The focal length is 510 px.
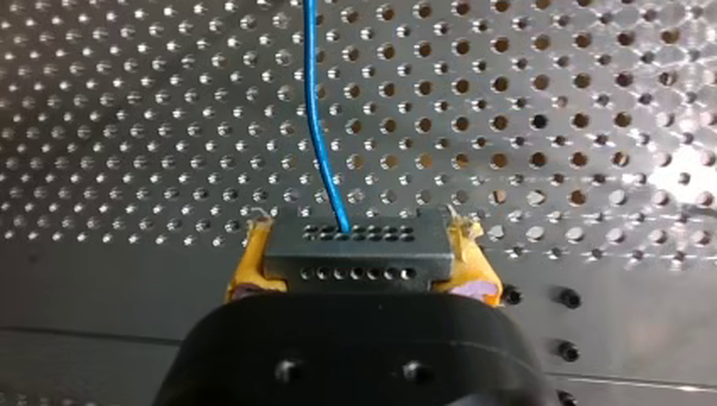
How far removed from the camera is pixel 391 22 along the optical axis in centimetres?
28.9

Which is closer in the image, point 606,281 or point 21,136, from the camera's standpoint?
point 606,281

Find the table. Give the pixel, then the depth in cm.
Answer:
(127, 127), 34.0 cm

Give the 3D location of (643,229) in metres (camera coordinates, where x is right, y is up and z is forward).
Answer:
(0.156, -0.007, 0.281)

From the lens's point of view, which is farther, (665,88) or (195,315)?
(195,315)

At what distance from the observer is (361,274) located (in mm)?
116

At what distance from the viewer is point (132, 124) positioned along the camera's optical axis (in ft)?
1.11

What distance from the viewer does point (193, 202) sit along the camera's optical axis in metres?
0.34

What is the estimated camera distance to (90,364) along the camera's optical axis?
38.3cm

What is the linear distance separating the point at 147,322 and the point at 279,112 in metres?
0.18

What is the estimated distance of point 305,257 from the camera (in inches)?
4.49

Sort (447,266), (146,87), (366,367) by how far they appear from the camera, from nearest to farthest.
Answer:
(366,367) → (447,266) → (146,87)

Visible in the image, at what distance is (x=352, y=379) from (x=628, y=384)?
28.5cm

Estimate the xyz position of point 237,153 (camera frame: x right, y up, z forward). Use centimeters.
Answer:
(-7.9, 4.1, 32.8)

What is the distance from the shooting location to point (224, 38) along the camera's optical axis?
315 mm

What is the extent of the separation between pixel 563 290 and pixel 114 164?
302mm

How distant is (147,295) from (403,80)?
0.23 metres

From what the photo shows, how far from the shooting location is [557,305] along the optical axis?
29.8cm
